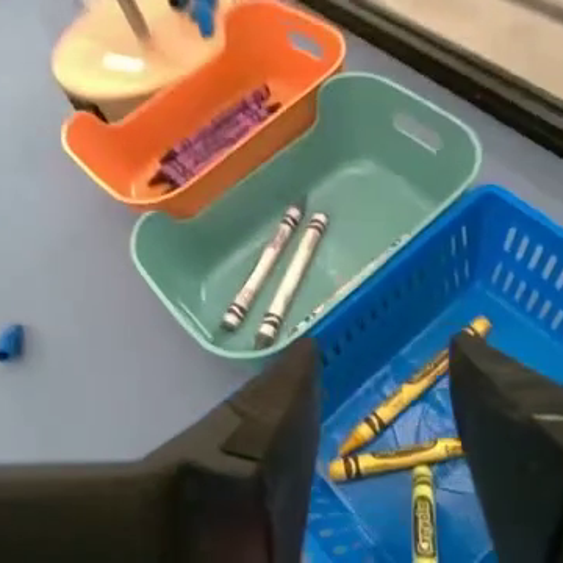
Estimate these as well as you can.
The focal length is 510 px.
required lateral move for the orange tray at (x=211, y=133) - Left
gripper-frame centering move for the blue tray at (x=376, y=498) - Right 0.007 m / down 0.106 m
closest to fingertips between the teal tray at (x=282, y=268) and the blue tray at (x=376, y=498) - The blue tray
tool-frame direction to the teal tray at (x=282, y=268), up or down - Down
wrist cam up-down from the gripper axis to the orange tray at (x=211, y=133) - Up 0.027 m
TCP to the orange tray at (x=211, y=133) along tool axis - 0.254 m
